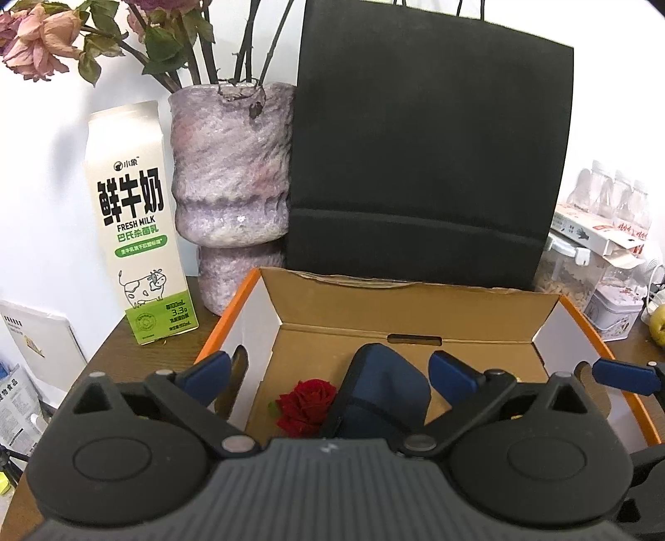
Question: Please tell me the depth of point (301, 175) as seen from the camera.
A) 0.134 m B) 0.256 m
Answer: B

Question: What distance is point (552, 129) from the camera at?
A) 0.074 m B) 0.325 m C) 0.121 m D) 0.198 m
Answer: D

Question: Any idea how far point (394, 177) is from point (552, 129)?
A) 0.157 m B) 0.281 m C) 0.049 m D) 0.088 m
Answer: A

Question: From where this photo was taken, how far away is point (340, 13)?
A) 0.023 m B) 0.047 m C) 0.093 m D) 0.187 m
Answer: D

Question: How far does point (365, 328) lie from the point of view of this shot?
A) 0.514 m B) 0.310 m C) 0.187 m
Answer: B

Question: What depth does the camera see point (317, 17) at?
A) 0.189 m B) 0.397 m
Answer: A

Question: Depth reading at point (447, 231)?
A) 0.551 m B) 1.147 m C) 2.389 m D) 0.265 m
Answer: D

